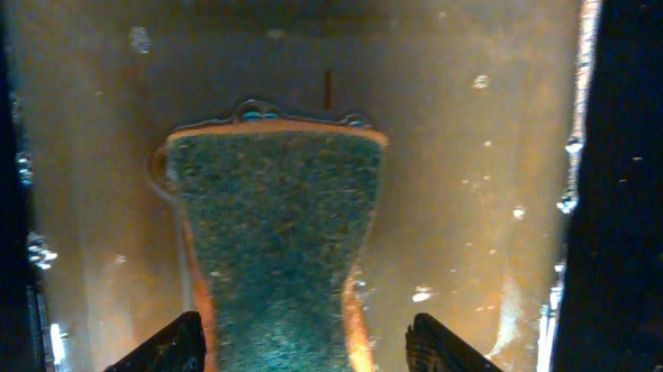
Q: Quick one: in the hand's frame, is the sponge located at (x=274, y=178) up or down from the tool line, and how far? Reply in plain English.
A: For the arm to point straight at the sponge located at (x=274, y=178), its up/down shift in the gripper's own frame is 3.8 cm up.
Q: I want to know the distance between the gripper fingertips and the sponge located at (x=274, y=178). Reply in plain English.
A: The straight-line distance between the gripper tips and the sponge located at (x=274, y=178) is 4.1 cm.
